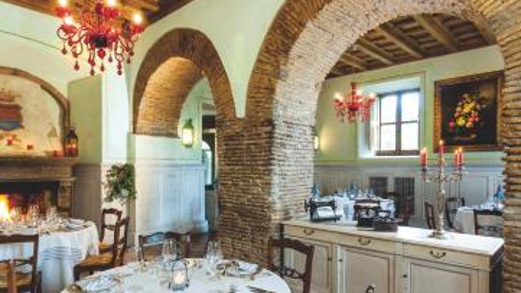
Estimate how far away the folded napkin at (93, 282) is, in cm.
214.6
